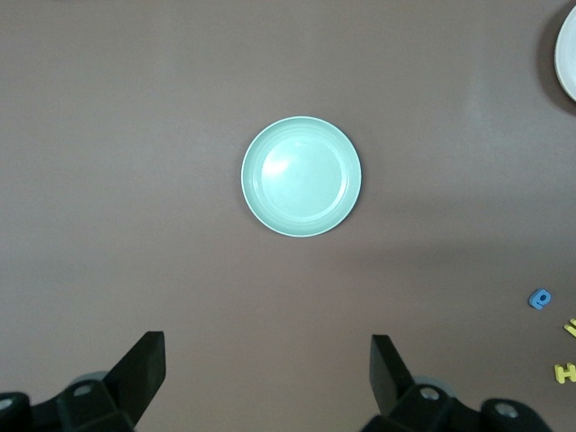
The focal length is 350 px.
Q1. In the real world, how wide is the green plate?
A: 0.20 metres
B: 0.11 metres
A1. A

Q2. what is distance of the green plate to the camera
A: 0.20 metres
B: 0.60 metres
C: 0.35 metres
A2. B

